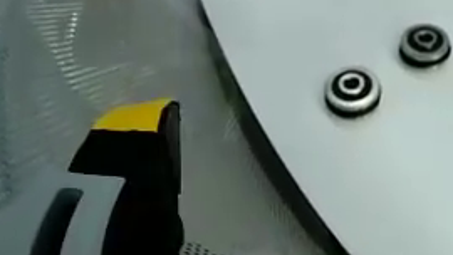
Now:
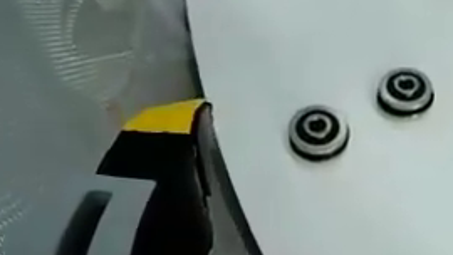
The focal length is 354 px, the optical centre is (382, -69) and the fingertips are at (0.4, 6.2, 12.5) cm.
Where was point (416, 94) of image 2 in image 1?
[435, 46]
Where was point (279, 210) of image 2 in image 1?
[326, 169]
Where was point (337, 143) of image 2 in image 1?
[371, 99]
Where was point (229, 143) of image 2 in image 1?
[266, 113]
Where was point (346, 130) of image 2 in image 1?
[378, 85]
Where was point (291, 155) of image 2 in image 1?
[328, 114]
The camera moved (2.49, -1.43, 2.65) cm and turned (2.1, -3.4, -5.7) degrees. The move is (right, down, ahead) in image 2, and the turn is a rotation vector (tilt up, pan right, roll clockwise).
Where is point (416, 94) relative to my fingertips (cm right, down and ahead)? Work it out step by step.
Same point in image 1: (435, 46)
Lens distortion: large, but it has little effect on this depth
Without the rotation = (435, 46) rotated by (-2.1, 3.4, 5.7) degrees = (445, 68)
Parallax in x = 445 - 416 = 29 px
Pixels from centre = 445 - 382 = 63 px
Depth = (focal length × move right - pixels from centre × move ahead) / parallax = (354 × 2.49 - 63 × 2.65) / 29 = (881.46 - 166.95) / 29 = 714.51 / 29 = 24.6 cm
Right of the camera ≈ 2.6 cm
Down from the camera ≈ 12.3 cm
From the fingertips = (right, down, depth) - fingertips = (2.6, 12.3, 24.6) - (0.4, 6.2, 12.5) = (2.2, 6.1, 12.1) cm
Would closing now pinch that exact spot? no
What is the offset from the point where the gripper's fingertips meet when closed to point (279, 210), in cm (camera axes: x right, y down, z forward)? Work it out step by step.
Same point in image 1: (326, 169)
Lens distortion: too large to triangulate
Estimated depth ≈ 17.1 cm
Right of the camera ≈ -6.7 cm
Down from the camera ≈ 18.3 cm
From the fingertips = (right, down, depth) - fingertips = (-6.7, 18.3, 17.1) - (0.4, 6.2, 12.5) = (-7.1, 12.1, 4.6) cm
Would closing now pinch that exact spot? no
